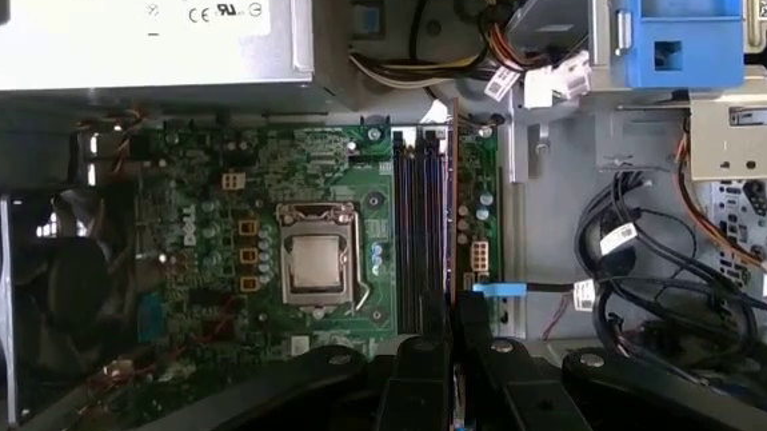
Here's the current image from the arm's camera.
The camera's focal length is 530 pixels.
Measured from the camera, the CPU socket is 340 millimetres away.
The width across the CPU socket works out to 50 millimetres.
